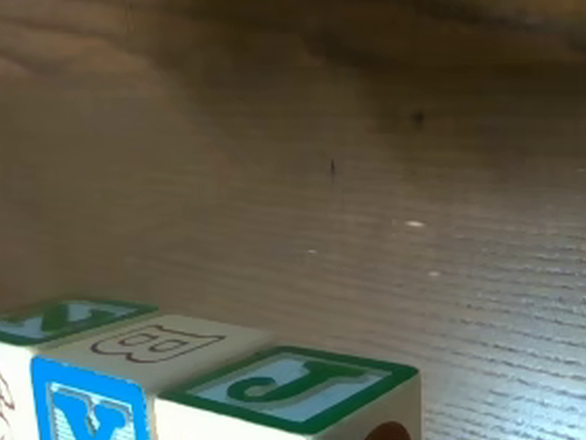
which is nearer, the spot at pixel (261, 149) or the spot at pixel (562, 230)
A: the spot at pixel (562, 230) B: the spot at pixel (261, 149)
A
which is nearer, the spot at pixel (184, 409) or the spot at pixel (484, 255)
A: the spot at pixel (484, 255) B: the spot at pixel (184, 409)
B
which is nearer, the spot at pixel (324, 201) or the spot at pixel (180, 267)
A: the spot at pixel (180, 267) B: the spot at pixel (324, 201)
B
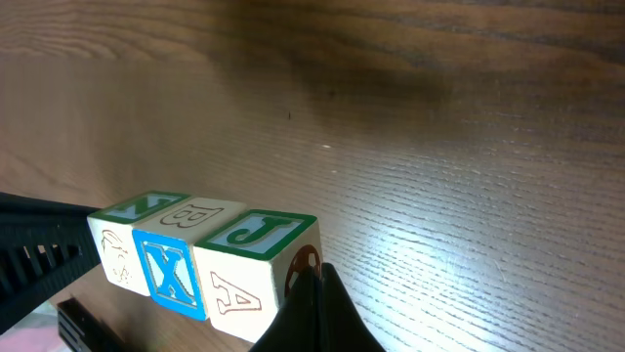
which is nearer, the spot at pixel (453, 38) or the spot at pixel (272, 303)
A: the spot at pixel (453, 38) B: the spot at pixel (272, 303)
B
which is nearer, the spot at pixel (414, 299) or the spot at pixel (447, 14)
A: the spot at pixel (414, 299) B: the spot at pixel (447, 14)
B
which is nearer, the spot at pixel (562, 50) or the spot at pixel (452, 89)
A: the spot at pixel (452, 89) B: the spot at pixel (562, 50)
B
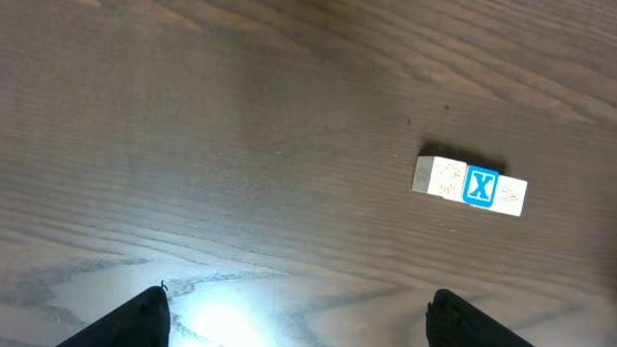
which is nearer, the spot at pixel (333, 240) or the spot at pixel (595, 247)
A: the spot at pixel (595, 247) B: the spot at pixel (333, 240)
B
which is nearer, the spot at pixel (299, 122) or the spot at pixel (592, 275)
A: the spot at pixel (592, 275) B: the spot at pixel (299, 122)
B
